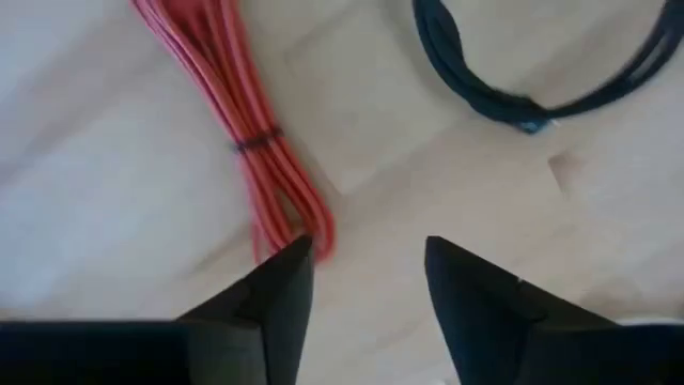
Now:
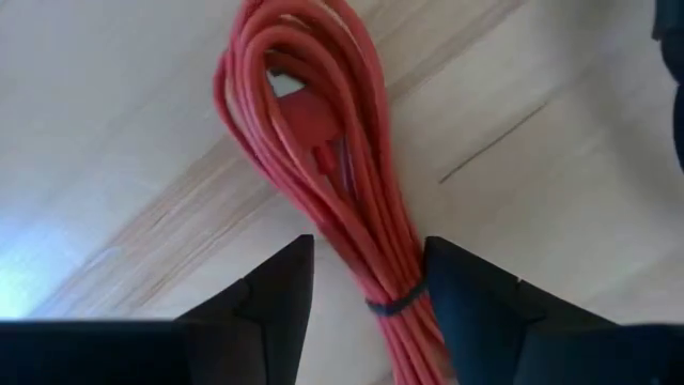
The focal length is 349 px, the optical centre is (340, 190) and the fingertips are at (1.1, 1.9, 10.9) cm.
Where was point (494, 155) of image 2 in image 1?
[323, 46]
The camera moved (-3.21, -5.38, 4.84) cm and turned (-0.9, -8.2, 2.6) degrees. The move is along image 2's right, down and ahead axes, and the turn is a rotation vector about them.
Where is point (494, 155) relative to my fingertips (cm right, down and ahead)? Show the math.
Match in image 1: (323, 46)
Lens distortion: small
Corrected for the turn = (323, 46) rotated by (0.9, 8.2, -2.6) degrees = (366, 39)
Parallax in x = 366 - 494 = -128 px
Pixels from centre = 366 - 340 = 26 px
Depth = (focal length * move right - pixels from centre * move ahead) / parallax = (349 * (-3.21) - 26 * 4.84) / (-128) = (-1120.29 - 125.84) / (-128) = -1246.13 / (-128) = 9.7 cm
Right of the camera = (x - centre x) * depth / focal length = (494 - 340) * 9.7 / 349 = 4.3 cm
Down from the camera = (y - centre y) * depth / focal length = (155 - 190) * 9.7 / 349 = -1.0 cm
Offset = (right, down, depth) - fingertips = (4.3, -1.0, 9.7) - (1.1, 1.9, 10.9) = (3.2, -2.9, -1.2) cm
Between the fingers? no
